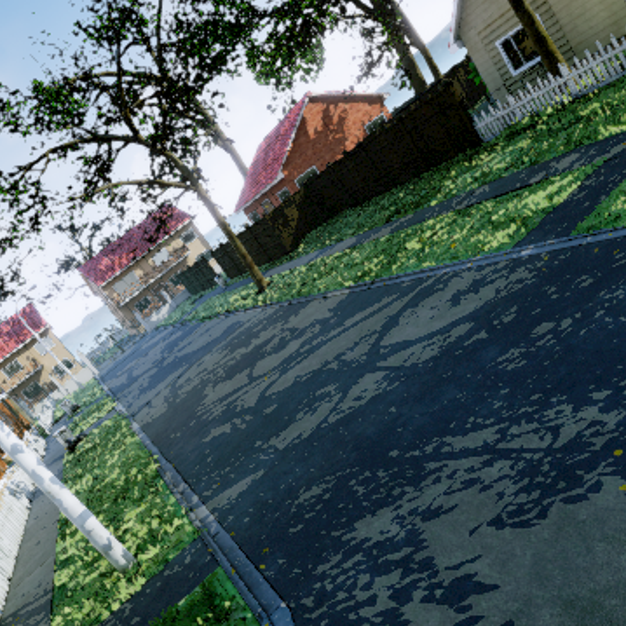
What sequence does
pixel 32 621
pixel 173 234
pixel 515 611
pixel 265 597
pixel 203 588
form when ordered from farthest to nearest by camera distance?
pixel 173 234
pixel 32 621
pixel 203 588
pixel 265 597
pixel 515 611

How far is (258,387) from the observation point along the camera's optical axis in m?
12.7

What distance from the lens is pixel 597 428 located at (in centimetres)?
503

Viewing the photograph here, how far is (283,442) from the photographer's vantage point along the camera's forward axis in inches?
357

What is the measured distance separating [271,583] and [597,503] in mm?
3376

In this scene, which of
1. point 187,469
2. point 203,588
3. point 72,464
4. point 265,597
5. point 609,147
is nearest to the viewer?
point 265,597

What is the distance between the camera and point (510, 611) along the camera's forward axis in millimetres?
3856

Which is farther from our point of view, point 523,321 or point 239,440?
point 239,440

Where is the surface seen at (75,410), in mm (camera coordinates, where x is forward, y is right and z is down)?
(31704, -14148, 5866)

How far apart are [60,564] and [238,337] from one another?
10.9 m

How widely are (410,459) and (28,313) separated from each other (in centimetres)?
6341

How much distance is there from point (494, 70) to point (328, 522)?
860 inches

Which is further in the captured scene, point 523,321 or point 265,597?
point 523,321

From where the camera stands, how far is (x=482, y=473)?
5.38m

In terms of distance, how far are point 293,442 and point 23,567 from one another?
7.61 m

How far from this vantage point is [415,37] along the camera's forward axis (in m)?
32.8

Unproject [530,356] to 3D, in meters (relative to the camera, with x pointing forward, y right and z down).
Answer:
(6.77, 2.54, 0.55)

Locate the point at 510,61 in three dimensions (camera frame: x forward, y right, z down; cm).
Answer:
(2275, 725, -922)

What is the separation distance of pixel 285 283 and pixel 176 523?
15.3 metres

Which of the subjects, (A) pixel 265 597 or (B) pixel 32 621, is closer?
(A) pixel 265 597

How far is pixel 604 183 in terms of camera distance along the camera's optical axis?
407 inches

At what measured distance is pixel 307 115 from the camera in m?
41.0

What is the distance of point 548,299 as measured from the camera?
7.83m
